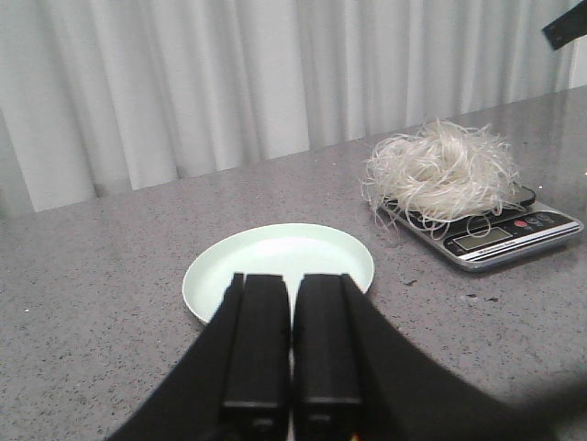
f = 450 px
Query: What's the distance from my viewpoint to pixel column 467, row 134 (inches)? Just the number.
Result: 19.1
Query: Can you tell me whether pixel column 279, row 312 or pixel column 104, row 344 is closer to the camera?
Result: pixel column 279, row 312
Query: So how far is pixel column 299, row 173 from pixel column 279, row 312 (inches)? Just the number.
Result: 25.0
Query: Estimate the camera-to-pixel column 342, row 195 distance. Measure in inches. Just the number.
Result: 24.8
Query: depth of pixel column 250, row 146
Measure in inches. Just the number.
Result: 32.6
